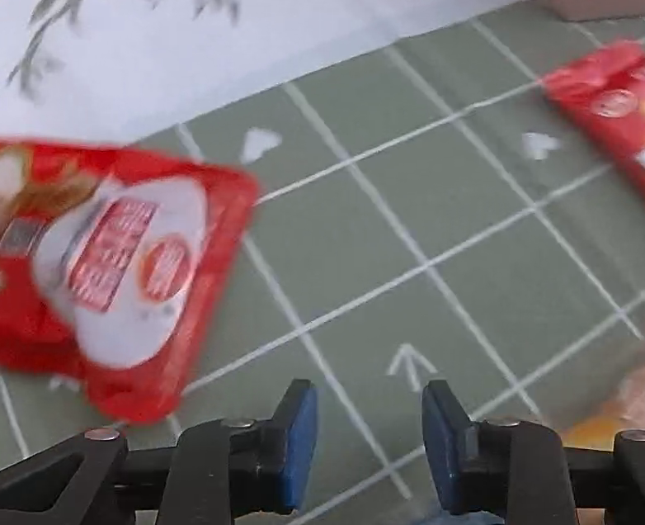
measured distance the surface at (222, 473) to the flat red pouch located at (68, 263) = 0.111 m
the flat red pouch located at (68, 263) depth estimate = 0.172 m
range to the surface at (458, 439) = 0.104 m
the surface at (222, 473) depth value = 0.084 m
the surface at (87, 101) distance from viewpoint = 0.236 m
